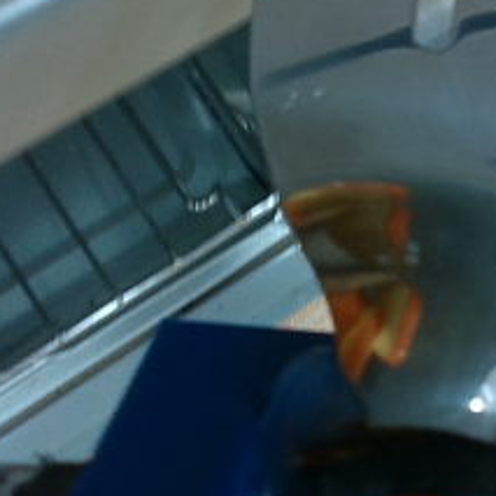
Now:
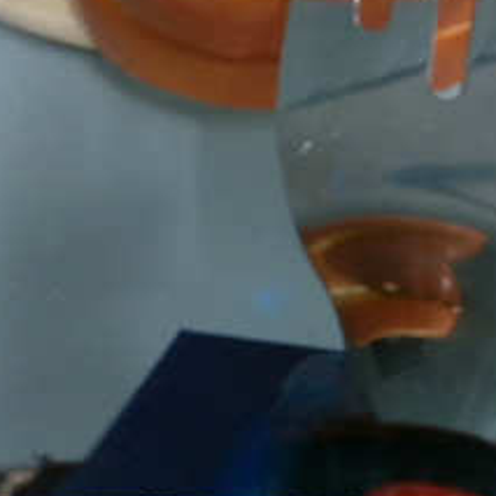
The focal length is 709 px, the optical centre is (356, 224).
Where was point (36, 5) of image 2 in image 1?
out of view
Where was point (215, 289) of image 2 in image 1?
out of view
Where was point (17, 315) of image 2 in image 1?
out of view
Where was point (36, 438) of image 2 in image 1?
out of view
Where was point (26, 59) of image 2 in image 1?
out of view
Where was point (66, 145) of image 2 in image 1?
out of view
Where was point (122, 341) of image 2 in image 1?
out of view
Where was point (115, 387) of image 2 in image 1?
out of view
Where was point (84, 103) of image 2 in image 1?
out of view
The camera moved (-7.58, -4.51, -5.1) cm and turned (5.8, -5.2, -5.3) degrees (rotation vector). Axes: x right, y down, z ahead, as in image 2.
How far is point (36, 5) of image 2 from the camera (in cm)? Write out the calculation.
In image 1: out of view, so can't triangulate
Estimated depth: about 13.6 cm
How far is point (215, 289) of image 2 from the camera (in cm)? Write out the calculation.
In image 1: out of view, so can't triangulate
Estimated depth: about 14.0 cm
